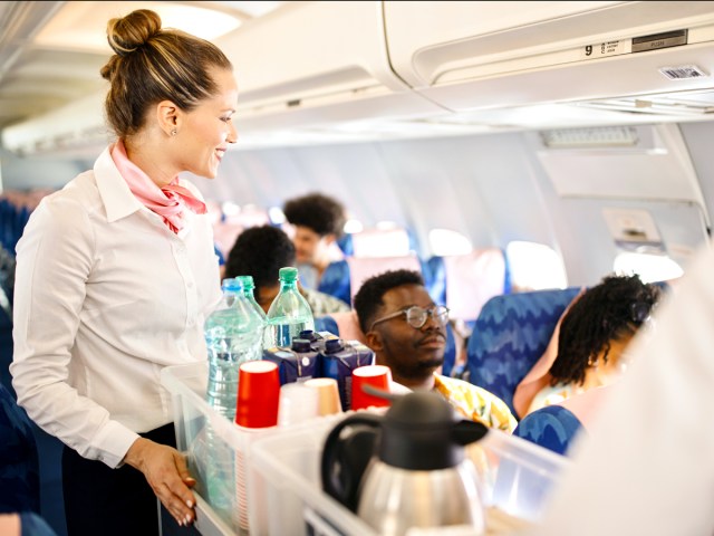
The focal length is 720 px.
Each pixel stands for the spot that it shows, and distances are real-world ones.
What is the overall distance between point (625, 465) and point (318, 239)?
13.8ft

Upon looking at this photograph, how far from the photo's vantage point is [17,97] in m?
8.55

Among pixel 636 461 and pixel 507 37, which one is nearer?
pixel 636 461

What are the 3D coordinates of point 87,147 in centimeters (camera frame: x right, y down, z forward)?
(-379, -169, 1016)

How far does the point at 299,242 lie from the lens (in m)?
4.89

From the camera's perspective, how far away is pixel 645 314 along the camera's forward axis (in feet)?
9.09

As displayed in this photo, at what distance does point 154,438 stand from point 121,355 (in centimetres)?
23

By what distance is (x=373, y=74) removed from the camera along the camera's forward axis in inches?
103

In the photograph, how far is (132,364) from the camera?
1643 millimetres

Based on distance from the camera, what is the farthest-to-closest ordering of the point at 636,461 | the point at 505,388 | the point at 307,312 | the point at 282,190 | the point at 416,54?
the point at 282,190 > the point at 505,388 > the point at 416,54 > the point at 307,312 > the point at 636,461

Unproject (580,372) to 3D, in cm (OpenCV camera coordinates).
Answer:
(84, 39, 272)

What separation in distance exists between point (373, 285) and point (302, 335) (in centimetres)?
124

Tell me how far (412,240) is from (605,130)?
2.86 meters

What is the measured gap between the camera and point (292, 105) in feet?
12.2

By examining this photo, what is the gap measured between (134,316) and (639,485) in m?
1.19

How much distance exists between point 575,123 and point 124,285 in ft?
8.40

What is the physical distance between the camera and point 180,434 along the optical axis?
1589 mm

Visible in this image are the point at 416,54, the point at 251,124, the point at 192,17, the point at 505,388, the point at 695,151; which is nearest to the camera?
the point at 416,54

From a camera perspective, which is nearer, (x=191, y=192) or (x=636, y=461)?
(x=636, y=461)

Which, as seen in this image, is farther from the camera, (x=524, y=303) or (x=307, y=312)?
(x=524, y=303)

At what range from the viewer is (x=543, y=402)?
105 inches

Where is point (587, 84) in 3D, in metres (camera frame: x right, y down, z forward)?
(0.66, -0.53, 2.08)

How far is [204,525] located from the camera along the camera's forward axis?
1.37 metres
